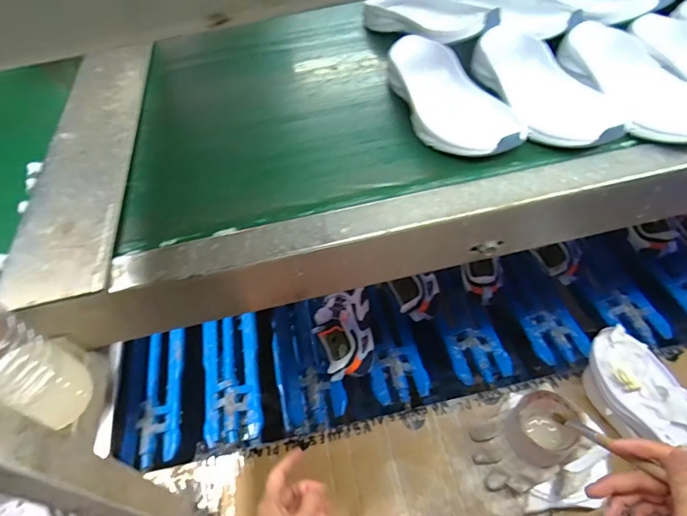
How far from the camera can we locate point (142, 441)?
27.77 inches

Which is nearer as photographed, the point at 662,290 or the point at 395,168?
the point at 395,168

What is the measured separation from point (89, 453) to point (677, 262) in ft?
3.118

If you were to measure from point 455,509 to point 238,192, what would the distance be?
483mm

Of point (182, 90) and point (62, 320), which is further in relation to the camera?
point (182, 90)

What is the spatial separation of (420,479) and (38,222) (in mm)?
549

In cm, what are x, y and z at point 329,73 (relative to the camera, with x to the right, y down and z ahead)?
(-1.8, -23.9, 56.5)

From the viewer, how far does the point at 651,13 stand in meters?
0.509

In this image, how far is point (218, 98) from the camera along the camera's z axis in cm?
54.6

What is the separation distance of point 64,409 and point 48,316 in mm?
81

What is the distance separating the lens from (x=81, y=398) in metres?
0.381

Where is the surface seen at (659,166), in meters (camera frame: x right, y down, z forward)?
(0.298, -0.086, 0.411)

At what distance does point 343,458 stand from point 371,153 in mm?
424

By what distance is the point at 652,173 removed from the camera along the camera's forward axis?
39.2 centimetres

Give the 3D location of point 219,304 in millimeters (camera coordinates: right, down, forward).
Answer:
(-114, 43, 401)

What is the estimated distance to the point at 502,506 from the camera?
56.6 cm

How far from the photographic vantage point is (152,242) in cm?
39.9

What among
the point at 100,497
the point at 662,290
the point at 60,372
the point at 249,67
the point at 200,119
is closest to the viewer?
the point at 60,372

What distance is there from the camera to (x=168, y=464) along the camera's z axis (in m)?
0.694

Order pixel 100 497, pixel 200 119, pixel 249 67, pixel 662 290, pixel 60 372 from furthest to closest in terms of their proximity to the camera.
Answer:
pixel 662 290
pixel 249 67
pixel 200 119
pixel 100 497
pixel 60 372

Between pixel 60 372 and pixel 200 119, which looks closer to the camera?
pixel 60 372

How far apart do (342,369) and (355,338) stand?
0.058 m

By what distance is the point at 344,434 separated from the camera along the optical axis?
0.637m
